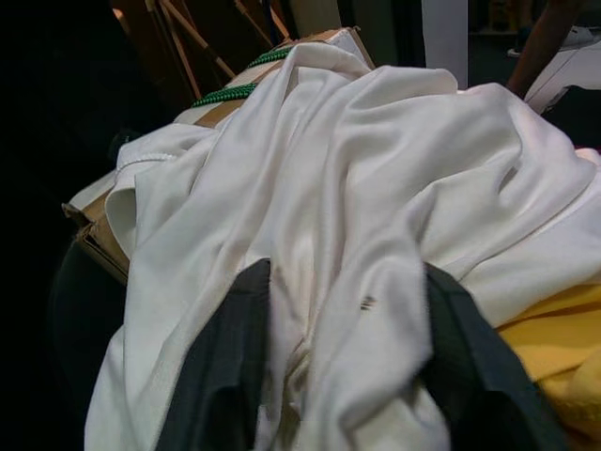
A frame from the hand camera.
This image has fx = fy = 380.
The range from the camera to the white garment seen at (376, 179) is 12.1 centimeters.
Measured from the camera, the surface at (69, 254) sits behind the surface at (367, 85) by 13.9 centimeters.
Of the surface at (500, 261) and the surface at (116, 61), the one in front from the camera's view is the surface at (500, 261).
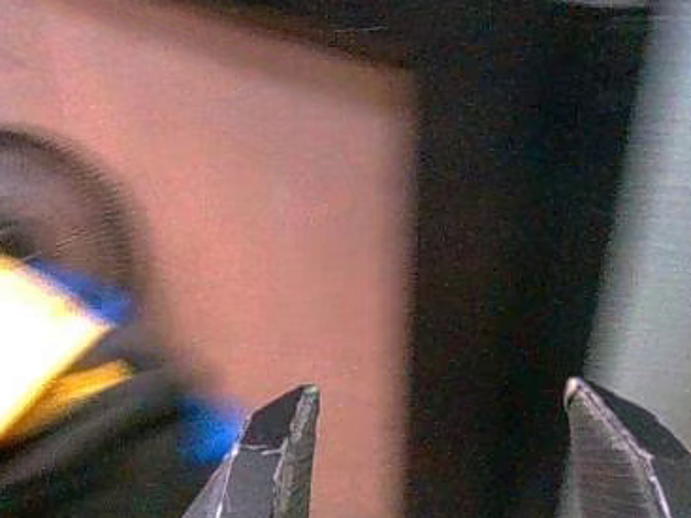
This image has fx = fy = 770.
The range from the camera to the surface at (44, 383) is 20.3 centimeters.
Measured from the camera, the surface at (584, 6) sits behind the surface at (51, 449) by 10.5 centimeters.
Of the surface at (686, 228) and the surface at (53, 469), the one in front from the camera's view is the surface at (53, 469).
